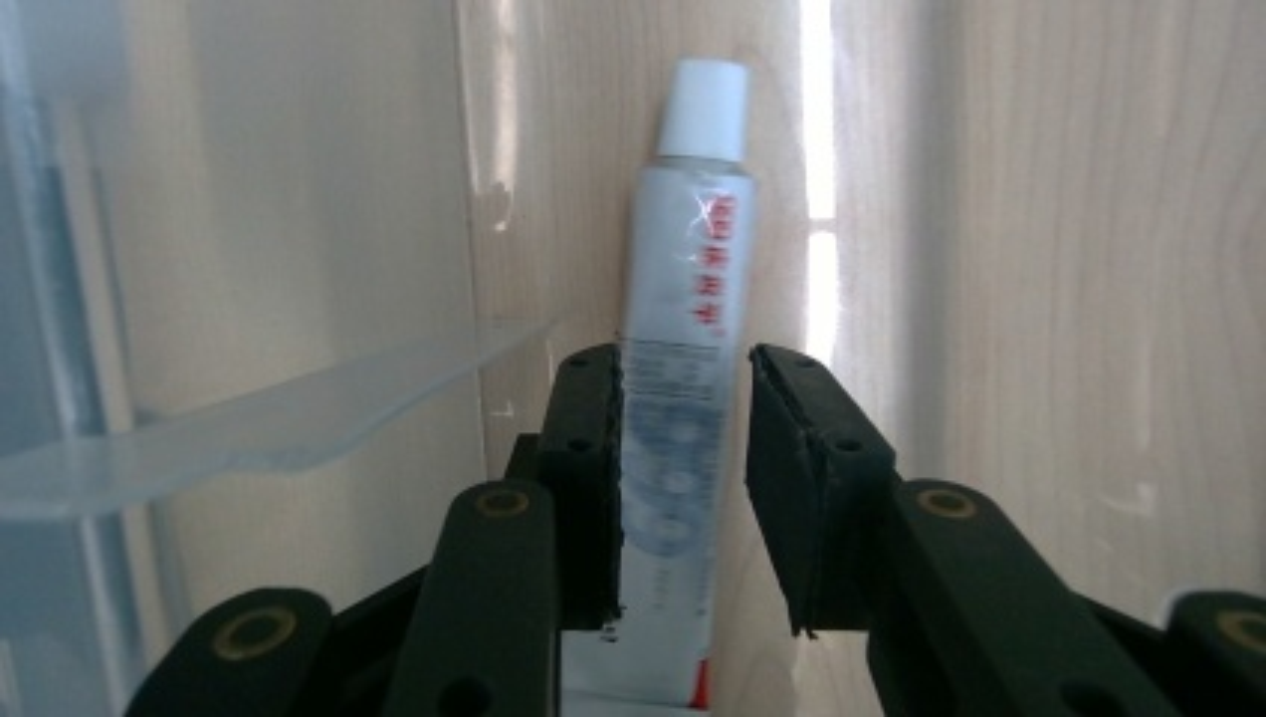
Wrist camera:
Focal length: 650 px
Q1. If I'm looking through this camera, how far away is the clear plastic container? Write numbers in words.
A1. fourteen centimetres

